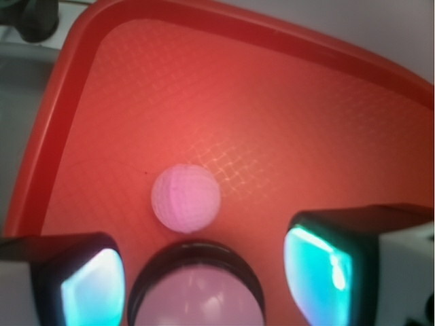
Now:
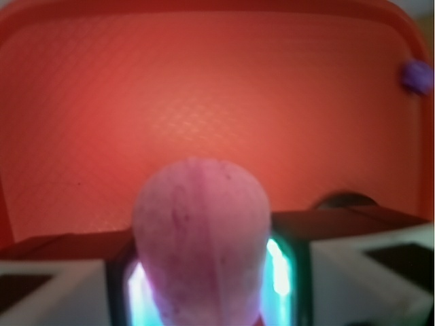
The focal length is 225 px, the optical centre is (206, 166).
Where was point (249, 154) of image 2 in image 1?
[332, 202]
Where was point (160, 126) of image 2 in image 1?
[256, 146]
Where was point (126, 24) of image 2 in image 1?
[254, 53]
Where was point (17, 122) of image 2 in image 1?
[126, 96]
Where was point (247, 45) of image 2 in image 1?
[351, 103]
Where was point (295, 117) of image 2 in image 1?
[381, 180]
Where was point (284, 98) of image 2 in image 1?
[374, 159]
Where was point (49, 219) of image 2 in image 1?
[113, 200]
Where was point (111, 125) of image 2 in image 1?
[213, 131]
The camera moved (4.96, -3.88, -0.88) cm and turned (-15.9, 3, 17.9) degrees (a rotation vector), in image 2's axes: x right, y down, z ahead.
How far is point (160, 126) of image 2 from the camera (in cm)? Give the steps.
In image 1: (256, 146)
Lens distortion: small
Without the rotation = (256, 146) rotated by (15.9, -3, -17.9) degrees = (228, 67)
Disparity in x = 228 - 160 = 68 px
Pixels from centre = 228 - 206 = 22 px
Depth = (focal length · move right - pixels from centre · move ahead) / disparity = (225 · 4.96 - 22 · (-0.88)) / 68 = (1116 - (-19.36)) / 68 = 1135.36 / 68 = 16.7 cm
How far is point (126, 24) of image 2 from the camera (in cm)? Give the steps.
In image 1: (254, 53)
Lens distortion: too large to triangulate
Estimated depth ≈ 15.0 cm
